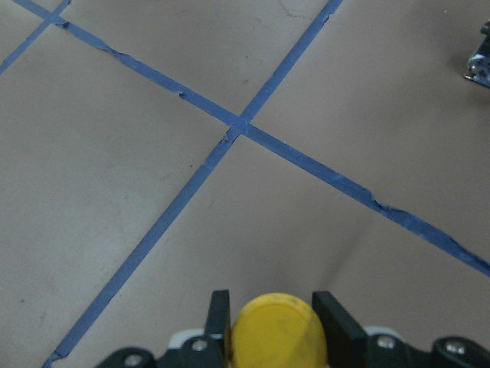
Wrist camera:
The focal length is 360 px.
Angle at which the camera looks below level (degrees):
66
